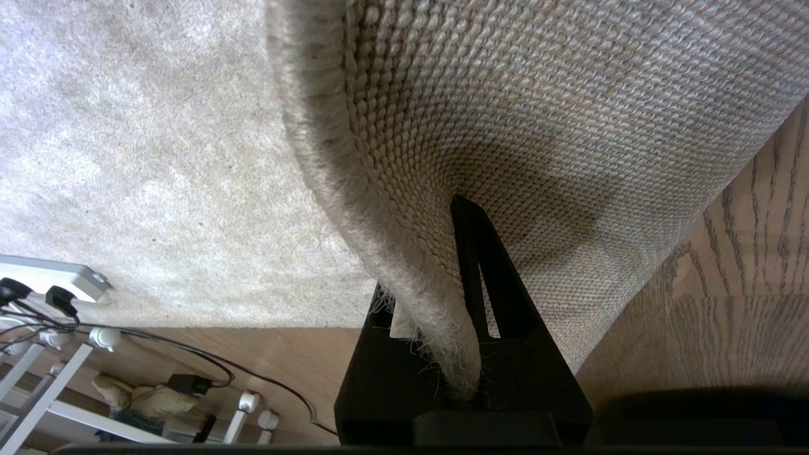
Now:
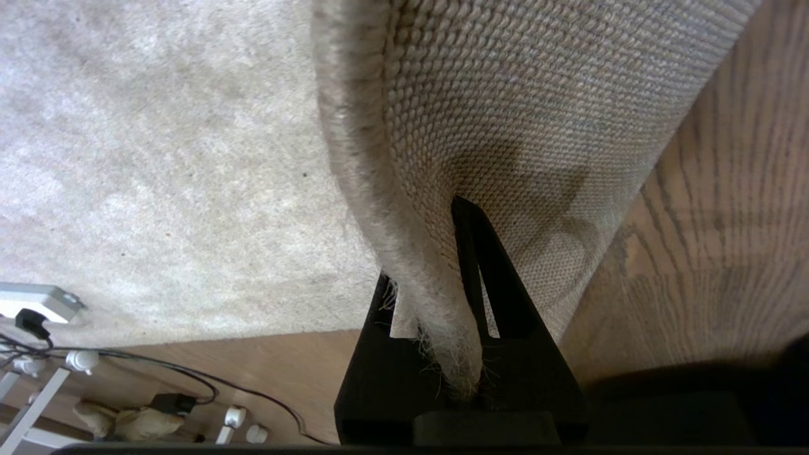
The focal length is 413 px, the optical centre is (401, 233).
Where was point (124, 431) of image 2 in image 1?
[140, 406]
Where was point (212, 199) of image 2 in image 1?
[249, 192]
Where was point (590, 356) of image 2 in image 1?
[620, 372]
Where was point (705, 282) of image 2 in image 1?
[756, 308]
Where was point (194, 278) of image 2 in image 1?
[222, 267]
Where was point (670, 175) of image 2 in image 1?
[737, 196]
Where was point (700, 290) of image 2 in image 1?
[750, 315]
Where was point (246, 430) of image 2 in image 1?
[258, 415]
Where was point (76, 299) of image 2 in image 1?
[103, 280]
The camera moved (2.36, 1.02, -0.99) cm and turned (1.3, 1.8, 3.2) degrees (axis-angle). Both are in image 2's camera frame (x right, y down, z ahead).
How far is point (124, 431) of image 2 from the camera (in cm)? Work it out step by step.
Same point in image 1: (140, 406)
Lens distortion: small
With the camera's turn undone = (140, 406) rotated by (-1.3, -1.8, -3.2) degrees = (129, 436)
Disparity in x = 129 - 124 = 5 px, too small to triangulate
Depth ≈ 119.0 cm
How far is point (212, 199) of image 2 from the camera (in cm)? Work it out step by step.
Same point in image 1: (249, 192)
Lens distortion: small
With the camera's turn undone = (249, 192) rotated by (-1.3, -1.8, -3.2) degrees = (233, 210)
Disparity in x = 233 - 212 = 21 px
Pixels from centre = 233 - 401 = -168 px
Depth = (focal length × move right - pixels from centre × move ahead) / disparity = (413 × 2.36 - (-168) × (-0.99)) / 21 = (974.68 - 166.32) / 21 = 808.36 / 21 = 38.5 cm
